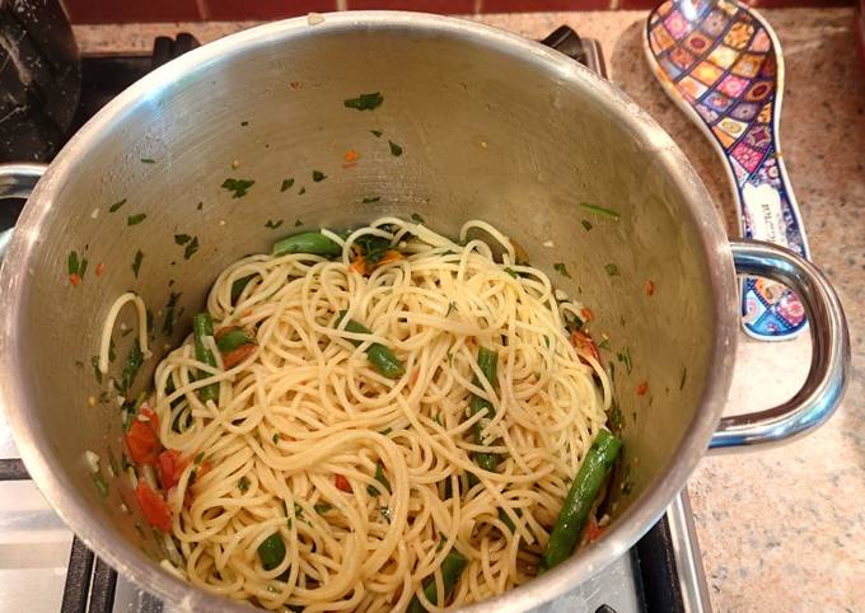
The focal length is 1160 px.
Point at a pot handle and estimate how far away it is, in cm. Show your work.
Position in the image: (823, 350)
Edges: (788, 439), (800, 256)
Apparent size = √((800 − 788)² + (439 − 256)²) = 183 px
True size ≈ 6.9 cm
Distance from the camera = focal length × true size / apparent size = 1160 × 6.9 / 183 = 43.7 cm
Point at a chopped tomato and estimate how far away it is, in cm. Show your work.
Position in the image: (144, 438)
Edges: (143, 463), (145, 407)
Apparent size = √((145 − 143)² + (463 − 407)²) = 56 px
True size ≈ 2.5 cm
Distance from the camera = focal length × true size / apparent size = 1160 × 2.5 / 56 = 51.8 cm
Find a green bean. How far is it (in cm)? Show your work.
Position in the image: (580, 500)
Edges: (545, 571), (611, 434)
Apparent size = √((611 − 545)² + (571 − 434)²) = 152 px
True size ≈ 6.7 cm
Distance from the camera = focal length × true size / apparent size = 1160 × 6.7 / 152 = 51.1 cm
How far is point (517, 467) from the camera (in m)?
0.524
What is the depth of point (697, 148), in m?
0.648
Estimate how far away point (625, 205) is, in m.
0.505
